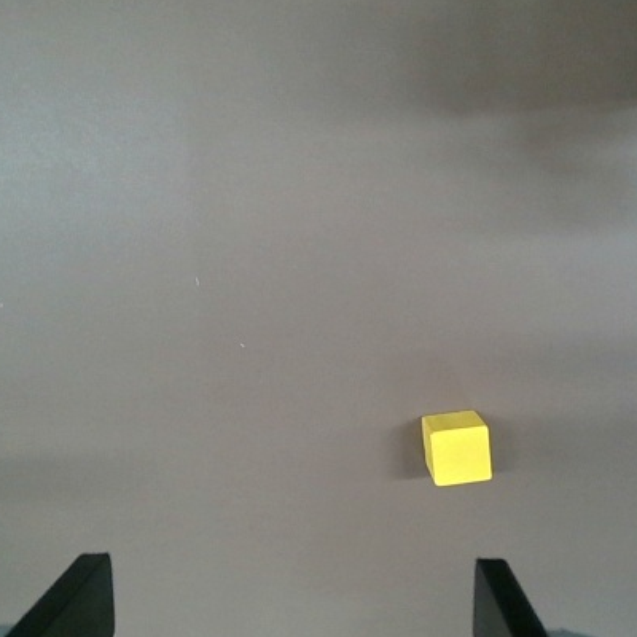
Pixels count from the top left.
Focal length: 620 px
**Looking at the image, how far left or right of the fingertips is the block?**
The left-right offset of the block with respect to the end effector is 115 mm to the right.

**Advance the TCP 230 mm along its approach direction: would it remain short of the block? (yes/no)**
Yes

